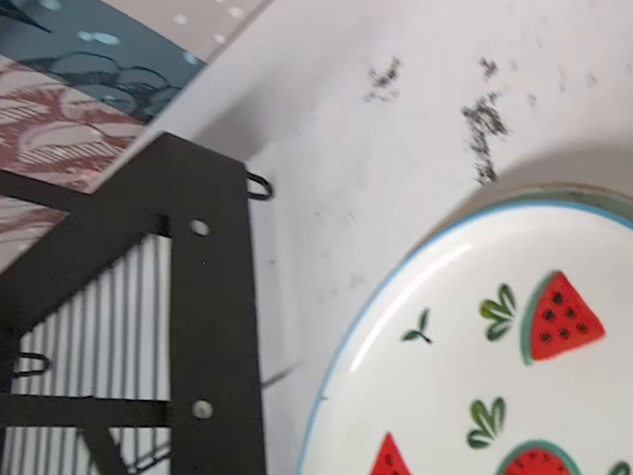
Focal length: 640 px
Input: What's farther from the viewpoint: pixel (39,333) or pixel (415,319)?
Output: pixel (39,333)
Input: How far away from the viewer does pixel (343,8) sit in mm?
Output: 443
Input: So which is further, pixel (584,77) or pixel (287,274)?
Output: pixel (287,274)
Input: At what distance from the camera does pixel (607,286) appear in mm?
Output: 222
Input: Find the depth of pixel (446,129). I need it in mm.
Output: 343
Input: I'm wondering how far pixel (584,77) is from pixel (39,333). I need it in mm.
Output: 476
